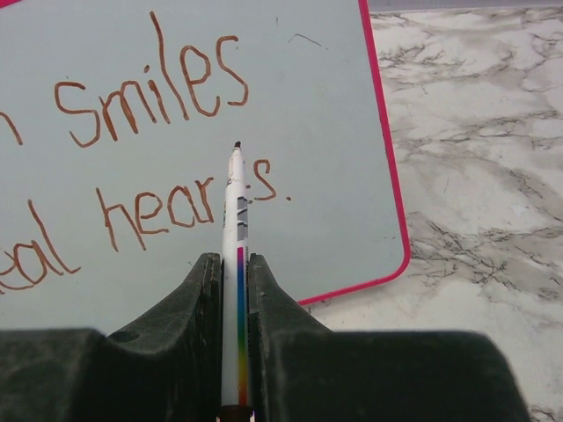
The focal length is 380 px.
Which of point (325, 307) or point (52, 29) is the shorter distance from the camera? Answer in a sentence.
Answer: That's point (52, 29).
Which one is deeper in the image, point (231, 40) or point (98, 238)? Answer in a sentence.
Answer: Point (98, 238) is farther.
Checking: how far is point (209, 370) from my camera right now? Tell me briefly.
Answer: 9.5 cm, roughly.
